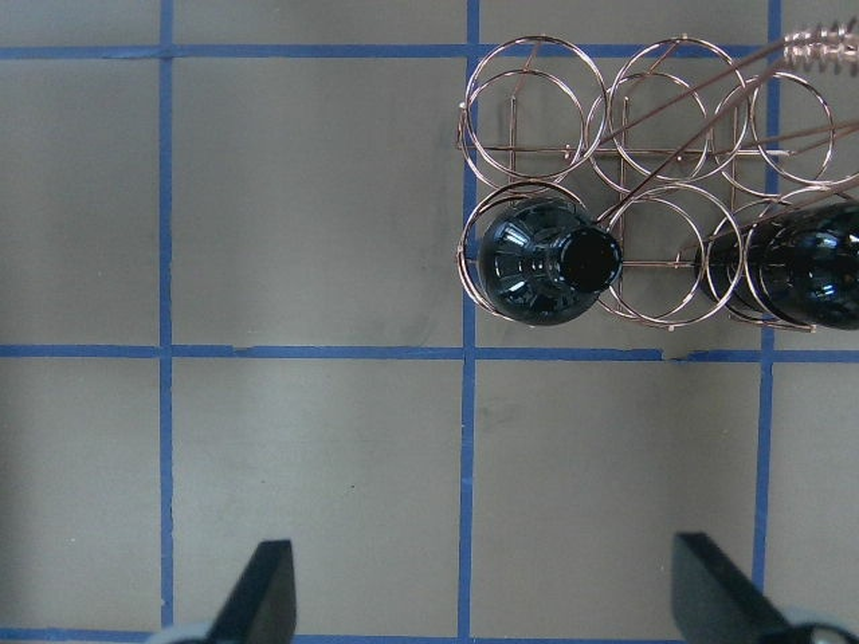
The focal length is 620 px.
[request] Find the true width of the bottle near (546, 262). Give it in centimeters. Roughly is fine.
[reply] 7
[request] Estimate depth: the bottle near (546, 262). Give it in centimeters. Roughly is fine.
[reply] 26
